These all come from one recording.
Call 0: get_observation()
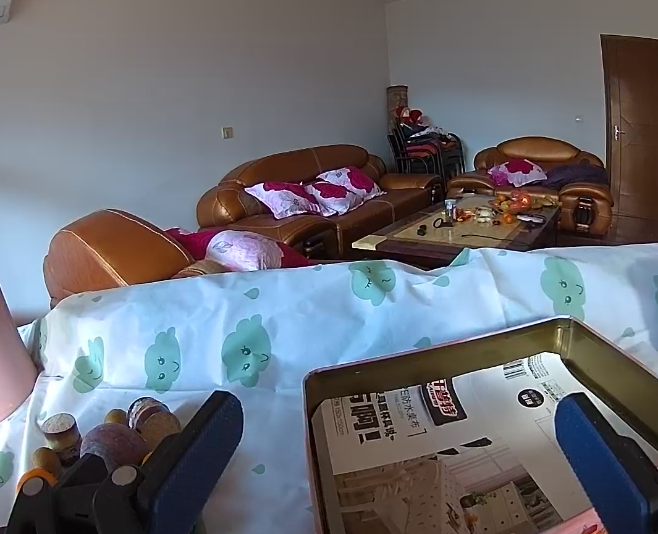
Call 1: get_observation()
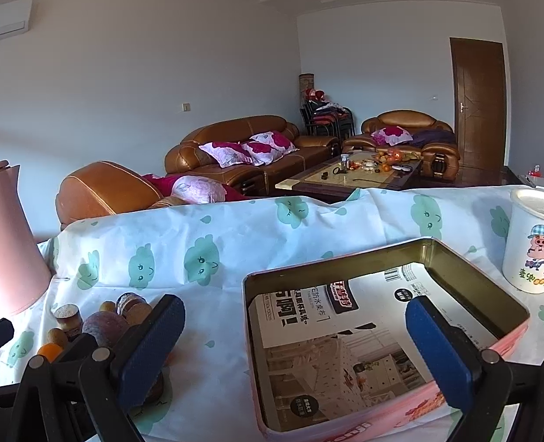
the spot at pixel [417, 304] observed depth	0.3 ft
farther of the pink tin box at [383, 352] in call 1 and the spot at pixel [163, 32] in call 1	the spot at pixel [163, 32] in call 1
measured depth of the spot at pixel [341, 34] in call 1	11.7 ft
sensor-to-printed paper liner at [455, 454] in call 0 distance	0.6 ft
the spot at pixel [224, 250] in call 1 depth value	1.0 ft
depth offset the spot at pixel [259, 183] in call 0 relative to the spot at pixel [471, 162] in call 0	-4.6 ft
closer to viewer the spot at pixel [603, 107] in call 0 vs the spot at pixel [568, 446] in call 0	the spot at pixel [568, 446] in call 0
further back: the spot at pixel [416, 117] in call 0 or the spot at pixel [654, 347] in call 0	the spot at pixel [416, 117] in call 0
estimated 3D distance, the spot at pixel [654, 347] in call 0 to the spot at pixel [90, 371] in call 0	1.8 ft
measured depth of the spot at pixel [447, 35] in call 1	8.8 ft
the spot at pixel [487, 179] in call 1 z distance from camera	9.2 ft
